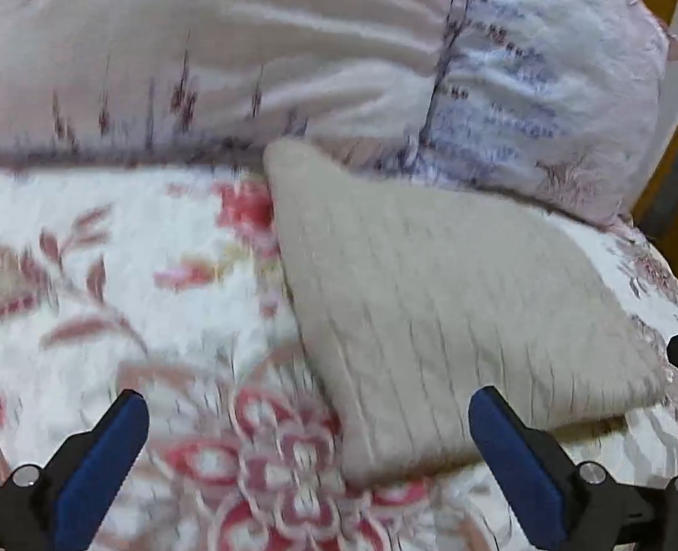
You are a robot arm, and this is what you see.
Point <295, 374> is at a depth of 18.2 centimeters.
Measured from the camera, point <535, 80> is 36.1 centimeters away.
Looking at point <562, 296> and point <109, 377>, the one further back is point <562, 296>.
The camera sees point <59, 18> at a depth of 18.1 centimeters.
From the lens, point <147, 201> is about 25.5 centimeters away.
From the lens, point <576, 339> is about 19.4 centimeters away.
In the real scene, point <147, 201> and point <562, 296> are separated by 29.3 centimeters, point to point.
